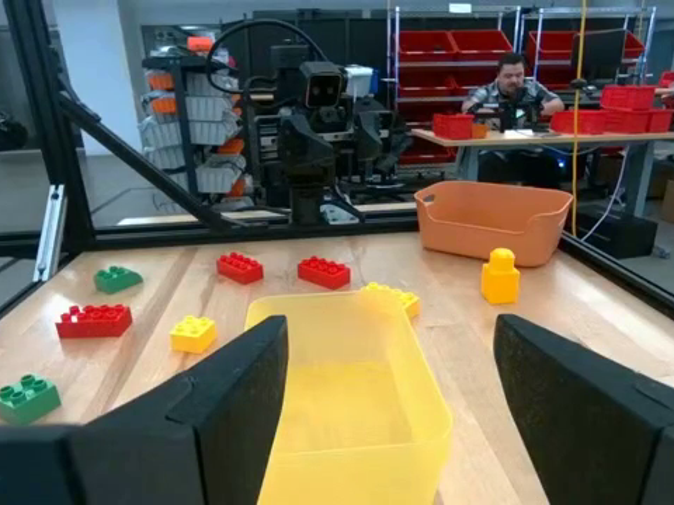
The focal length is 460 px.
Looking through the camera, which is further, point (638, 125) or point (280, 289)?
point (638, 125)

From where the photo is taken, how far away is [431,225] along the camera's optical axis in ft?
2.067

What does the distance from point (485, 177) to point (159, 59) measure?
6.907ft

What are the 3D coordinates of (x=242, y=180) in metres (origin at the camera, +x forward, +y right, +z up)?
(3.309, -0.686, 0.525)

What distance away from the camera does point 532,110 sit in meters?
2.584

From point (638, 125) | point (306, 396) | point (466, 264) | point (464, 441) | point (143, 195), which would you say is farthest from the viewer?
point (143, 195)

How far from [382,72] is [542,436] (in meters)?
4.083

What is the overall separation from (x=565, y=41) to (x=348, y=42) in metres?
1.813

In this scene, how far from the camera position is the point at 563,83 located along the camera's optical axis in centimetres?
375.6

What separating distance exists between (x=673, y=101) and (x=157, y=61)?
113.84 inches

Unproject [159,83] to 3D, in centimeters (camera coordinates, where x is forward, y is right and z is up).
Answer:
(248.8, -97.0, 92.6)

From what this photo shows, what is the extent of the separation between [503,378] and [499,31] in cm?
419.5

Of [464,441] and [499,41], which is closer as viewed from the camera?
[464,441]

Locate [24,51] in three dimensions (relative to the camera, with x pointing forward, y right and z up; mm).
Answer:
(600, -412, 266)

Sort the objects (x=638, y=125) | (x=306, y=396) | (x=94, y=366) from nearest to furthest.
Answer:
(x=306, y=396) → (x=94, y=366) → (x=638, y=125)

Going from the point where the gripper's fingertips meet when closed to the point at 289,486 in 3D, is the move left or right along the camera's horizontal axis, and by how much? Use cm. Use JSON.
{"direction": "left", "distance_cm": 3.7}

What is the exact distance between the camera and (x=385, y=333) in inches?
15.50

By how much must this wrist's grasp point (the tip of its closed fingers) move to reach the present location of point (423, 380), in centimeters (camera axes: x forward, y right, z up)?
(18.3, 4.4, -6.4)

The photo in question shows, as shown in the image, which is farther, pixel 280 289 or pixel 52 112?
pixel 52 112

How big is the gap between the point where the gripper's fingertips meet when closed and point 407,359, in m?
0.240

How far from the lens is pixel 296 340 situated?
0.396 metres

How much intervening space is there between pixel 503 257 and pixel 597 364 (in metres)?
0.434

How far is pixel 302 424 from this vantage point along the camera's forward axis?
33.1 cm

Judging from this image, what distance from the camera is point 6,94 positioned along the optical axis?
14.022 ft

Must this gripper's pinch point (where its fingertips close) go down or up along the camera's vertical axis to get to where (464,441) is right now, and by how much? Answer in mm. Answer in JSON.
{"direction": "down", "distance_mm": 112}

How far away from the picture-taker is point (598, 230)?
285.4 centimetres

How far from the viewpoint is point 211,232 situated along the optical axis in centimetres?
72.2
